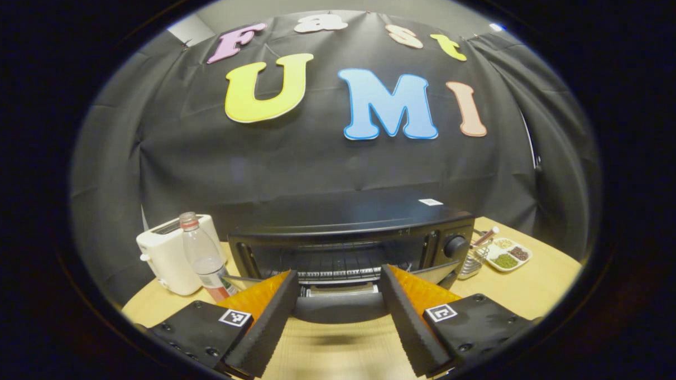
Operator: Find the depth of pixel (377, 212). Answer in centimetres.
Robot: The depth is 27.1 centimetres.
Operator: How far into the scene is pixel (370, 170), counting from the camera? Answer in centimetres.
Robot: Pixel (370, 170) sits about 58.4 centimetres away.
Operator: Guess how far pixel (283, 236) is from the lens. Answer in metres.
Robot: 0.206 metres, roughly.
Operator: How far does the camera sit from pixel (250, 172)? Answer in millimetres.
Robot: About 552 millimetres from the camera.
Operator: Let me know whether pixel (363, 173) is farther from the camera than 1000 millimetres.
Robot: no
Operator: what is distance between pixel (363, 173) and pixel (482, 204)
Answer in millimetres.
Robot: Estimated: 612 millimetres.
